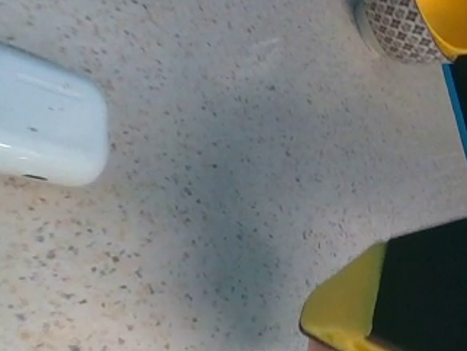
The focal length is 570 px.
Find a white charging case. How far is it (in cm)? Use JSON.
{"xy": [22, 117], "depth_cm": 18.8}
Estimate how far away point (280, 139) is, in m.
0.354
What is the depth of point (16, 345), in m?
0.188
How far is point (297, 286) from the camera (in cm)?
32.7
